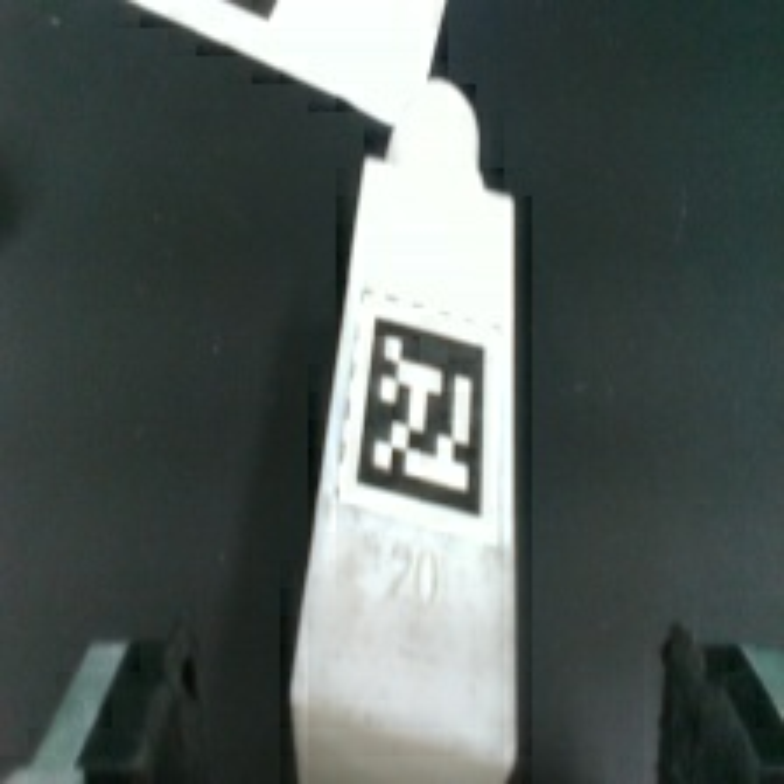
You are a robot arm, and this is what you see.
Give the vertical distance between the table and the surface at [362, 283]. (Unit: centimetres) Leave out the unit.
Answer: 2.9
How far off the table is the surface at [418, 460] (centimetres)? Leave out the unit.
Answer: 2.9
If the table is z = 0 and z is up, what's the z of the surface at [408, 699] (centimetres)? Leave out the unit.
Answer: 3.0
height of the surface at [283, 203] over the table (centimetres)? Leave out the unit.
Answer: 0.0
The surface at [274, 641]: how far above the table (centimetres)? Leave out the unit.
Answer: 0.0
